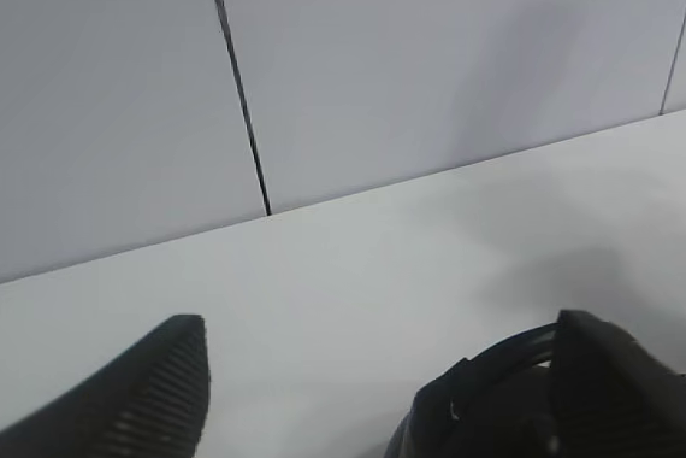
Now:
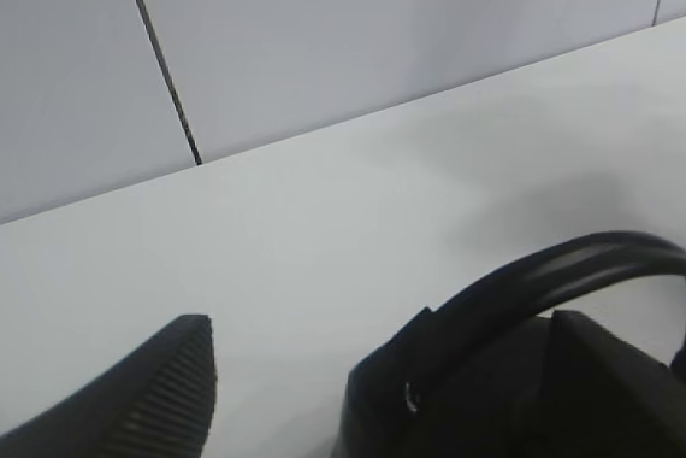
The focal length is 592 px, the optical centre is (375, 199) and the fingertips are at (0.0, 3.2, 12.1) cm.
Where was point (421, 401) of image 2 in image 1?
[461, 414]
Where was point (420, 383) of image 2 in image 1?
[461, 402]
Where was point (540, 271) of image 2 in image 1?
[539, 340]
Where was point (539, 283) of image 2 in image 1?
[538, 347]
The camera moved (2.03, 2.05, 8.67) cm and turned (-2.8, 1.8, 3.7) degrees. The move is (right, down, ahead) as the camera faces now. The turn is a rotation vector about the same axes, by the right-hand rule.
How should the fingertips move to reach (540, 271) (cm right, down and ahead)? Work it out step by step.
Match in image 1: (539, 340)
Lens distortion: small
With the camera's turn undone = (539, 340) rotated by (2.8, -1.8, -3.7) degrees = (525, 299)
Shift in y = 299 - 271 = 28 px
Pixels from centre = 299 - 199 = 100 px
Depth = (focal length * move down - pixels from centre * move ahead) / shift = (592 * 2.05 - 100 * 8.67) / 28 = (1213.6 - 867) / 28 = 346.6 / 28 = 12.4 cm
Right of the camera = (x - centre x) * depth / focal length = (540 - 375) * 12.4 / 592 = 3.5 cm
Down from the camera = (y - centre y) * depth / focal length = (271 - 199) * 12.4 / 592 = 1.5 cm
From the fingertips = (right, down, depth) - fingertips = (3.5, 1.5, 12.4) - (0.0, 3.2, 12.1) = (3.5, -1.7, 0.3) cm
Between the fingers? maybe
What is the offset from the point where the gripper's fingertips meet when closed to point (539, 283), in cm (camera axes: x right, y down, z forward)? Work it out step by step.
Match in image 1: (538, 347)
Lens distortion: small
With the camera's turn undone = (538, 347) rotated by (2.8, -1.8, -3.7) degrees = (525, 306)
Shift in y = 306 - 283 = 23 px
Pixels from centre = 306 - 199 = 107 px
Depth = (focal length * move down - pixels from centre * move ahead) / shift = (592 * 2.05 - 107 * 8.67) / 23 = (1213.6 - 927.69) / 23 = 285.91 / 23 = 12.4 cm
Right of the camera = (x - centre x) * depth / focal length = (539 - 375) * 12.4 / 592 = 3.4 cm
Down from the camera = (y - centre y) * depth / focal length = (283 - 199) * 12.4 / 592 = 1.8 cm
From the fingertips = (right, down, depth) - fingertips = (3.4, 1.8, 12.4) - (0.0, 3.2, 12.1) = (3.4, -1.4, 0.3) cm
Between the fingers? maybe
